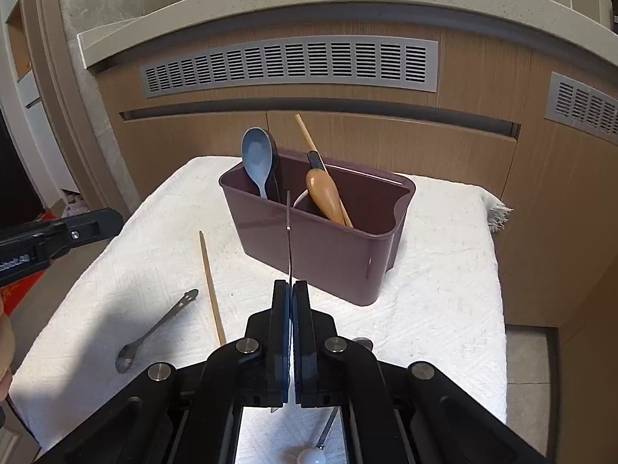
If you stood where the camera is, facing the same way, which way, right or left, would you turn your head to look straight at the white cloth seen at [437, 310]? right
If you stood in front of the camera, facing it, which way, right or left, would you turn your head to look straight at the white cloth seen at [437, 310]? left
